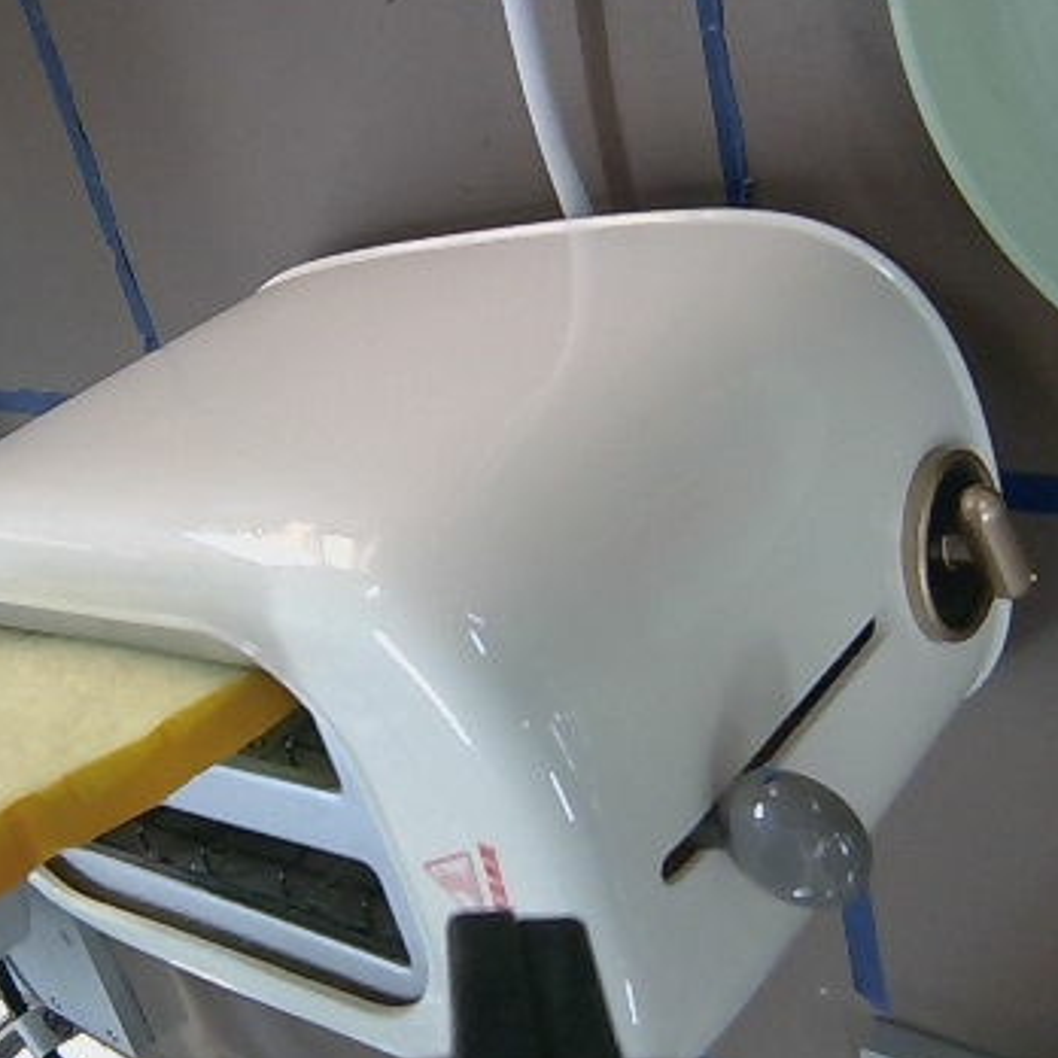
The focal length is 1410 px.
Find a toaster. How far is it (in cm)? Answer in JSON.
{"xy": [585, 521], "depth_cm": 22.8}
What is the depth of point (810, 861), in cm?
21.0
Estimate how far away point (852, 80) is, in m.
0.292
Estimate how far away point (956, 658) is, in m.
0.285
